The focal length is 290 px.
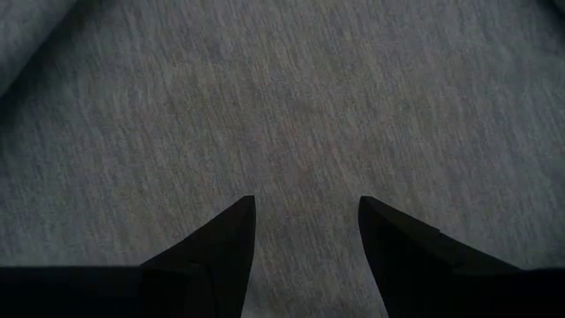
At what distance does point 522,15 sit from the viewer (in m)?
0.136

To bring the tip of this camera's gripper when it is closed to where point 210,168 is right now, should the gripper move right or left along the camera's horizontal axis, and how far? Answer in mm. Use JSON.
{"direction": "left", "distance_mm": 43}

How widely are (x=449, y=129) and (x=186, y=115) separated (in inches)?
4.73

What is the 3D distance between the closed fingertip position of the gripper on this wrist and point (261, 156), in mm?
34

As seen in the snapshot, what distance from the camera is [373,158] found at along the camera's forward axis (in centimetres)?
13.0

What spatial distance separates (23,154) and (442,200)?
0.186 meters

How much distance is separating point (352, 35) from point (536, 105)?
0.095 m

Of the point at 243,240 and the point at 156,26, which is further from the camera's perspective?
the point at 156,26

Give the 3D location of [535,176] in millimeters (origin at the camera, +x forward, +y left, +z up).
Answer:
(134, -119, -7)

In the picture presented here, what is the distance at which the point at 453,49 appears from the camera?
133 millimetres

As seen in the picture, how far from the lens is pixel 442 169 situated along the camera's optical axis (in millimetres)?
132

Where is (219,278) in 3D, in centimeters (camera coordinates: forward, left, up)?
(6.3, 1.5, -2.6)

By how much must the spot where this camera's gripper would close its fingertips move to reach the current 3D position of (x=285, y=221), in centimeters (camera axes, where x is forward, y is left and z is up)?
(1.7, 1.0, -0.7)

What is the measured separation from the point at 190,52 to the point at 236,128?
0.039 meters

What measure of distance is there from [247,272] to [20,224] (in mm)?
104

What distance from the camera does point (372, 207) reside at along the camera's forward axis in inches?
3.69

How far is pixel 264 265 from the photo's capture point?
0.126 metres

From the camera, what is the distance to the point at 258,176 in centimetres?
12.6

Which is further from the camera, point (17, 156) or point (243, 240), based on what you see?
point (17, 156)

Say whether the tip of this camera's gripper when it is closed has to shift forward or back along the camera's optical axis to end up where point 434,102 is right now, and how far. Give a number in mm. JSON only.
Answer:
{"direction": "forward", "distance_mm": 23}

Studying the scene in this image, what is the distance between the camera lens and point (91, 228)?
0.398ft

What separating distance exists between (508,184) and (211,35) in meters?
0.154

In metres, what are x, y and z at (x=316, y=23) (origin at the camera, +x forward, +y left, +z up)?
(0.129, -0.014, 0.063)

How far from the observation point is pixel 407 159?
0.131m
